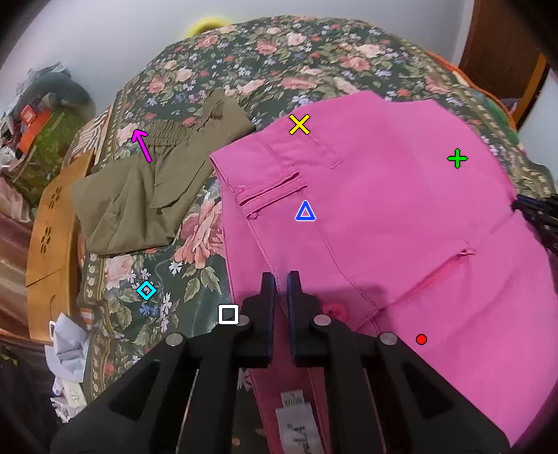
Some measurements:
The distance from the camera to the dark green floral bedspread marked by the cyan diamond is 221 millimeters.
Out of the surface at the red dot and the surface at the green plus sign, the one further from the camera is the surface at the green plus sign.
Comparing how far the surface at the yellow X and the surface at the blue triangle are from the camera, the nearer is the surface at the blue triangle.
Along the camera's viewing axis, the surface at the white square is 123 millimeters out.
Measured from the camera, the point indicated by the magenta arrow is 310 millimeters away.
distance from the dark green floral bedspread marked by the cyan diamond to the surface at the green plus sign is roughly 385 millimeters
